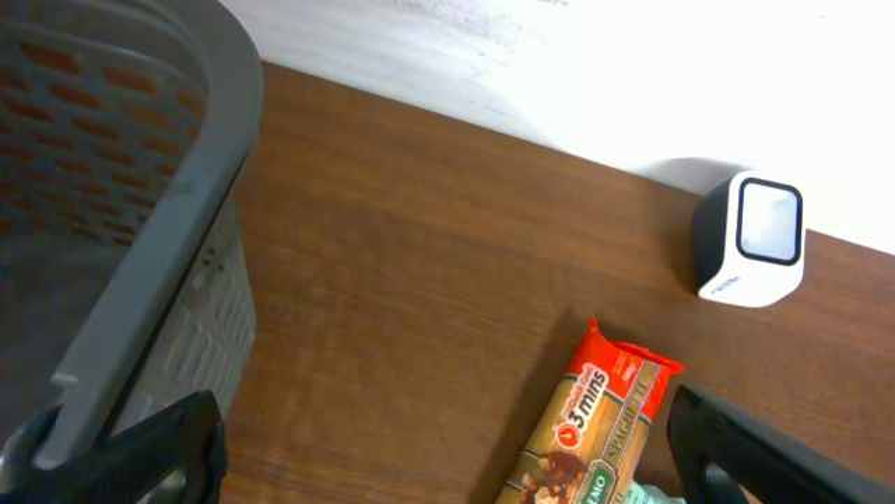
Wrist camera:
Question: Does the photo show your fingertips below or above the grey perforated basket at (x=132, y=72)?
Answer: below

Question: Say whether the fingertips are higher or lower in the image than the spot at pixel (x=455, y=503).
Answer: higher

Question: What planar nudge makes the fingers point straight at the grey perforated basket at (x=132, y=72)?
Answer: 15.3 cm to the left, 5.5 cm up

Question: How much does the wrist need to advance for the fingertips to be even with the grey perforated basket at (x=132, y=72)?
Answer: 16.3 cm

